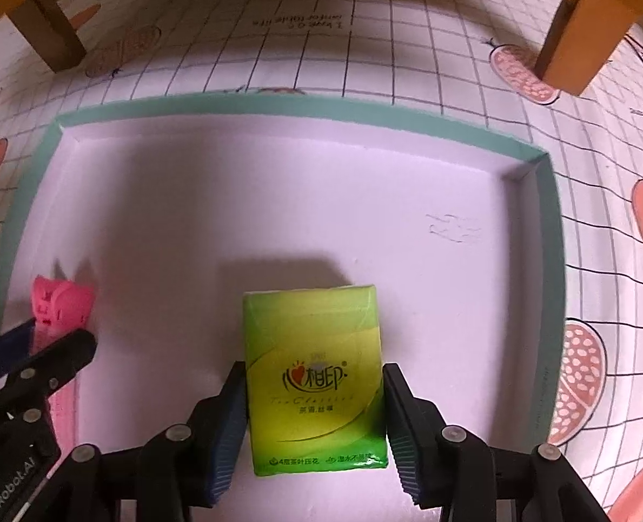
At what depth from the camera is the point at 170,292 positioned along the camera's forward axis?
15.3 centimetres

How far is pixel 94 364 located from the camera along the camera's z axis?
0.144 m

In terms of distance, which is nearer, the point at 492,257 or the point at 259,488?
the point at 259,488

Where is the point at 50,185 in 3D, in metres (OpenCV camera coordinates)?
(-0.189, -0.057, 0.172)

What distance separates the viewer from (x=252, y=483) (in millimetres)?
128

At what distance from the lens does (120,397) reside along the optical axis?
14.0 centimetres

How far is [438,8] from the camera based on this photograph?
0.678 feet

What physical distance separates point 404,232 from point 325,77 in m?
0.111

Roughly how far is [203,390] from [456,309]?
0.124 meters

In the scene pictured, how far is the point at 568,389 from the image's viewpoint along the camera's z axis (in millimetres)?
131

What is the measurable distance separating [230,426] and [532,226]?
6.31 inches

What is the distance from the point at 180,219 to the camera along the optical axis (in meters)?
0.161

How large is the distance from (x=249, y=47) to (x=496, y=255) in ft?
0.677

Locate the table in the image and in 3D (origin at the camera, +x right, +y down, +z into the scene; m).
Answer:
[415, 43], at (0.067, -0.155, 0.194)

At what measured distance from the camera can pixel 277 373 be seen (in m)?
0.100

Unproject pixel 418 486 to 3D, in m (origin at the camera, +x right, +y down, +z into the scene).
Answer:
(0.023, 0.052, 0.063)

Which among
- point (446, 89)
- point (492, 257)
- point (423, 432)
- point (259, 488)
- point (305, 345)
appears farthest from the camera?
point (446, 89)

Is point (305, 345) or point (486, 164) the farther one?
point (486, 164)
